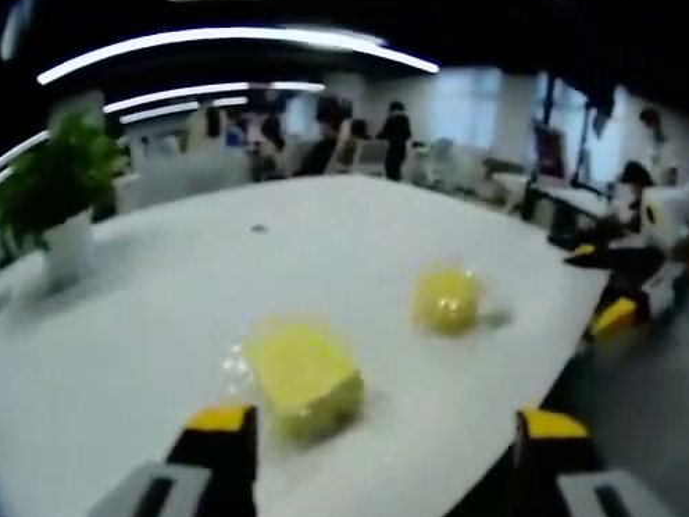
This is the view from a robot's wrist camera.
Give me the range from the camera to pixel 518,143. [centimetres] Approximately 362 cm.
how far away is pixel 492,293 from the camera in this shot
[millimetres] 383 mm, roughly.
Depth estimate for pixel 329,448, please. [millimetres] Roughly 185 mm from the viewpoint.
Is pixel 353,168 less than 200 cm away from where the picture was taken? No.
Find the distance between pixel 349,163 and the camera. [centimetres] About 307 cm.
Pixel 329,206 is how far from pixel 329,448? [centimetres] Roughly 67 cm in a straight line.
